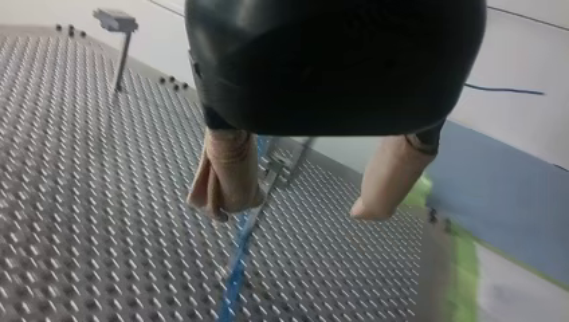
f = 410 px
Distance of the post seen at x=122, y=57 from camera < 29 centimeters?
no
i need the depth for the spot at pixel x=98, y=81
63.5 centimeters
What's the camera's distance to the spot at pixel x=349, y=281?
43.0 centimeters
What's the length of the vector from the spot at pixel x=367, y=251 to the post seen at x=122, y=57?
45.4 centimeters
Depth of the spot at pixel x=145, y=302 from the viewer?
31.0 centimeters
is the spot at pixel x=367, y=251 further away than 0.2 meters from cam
yes
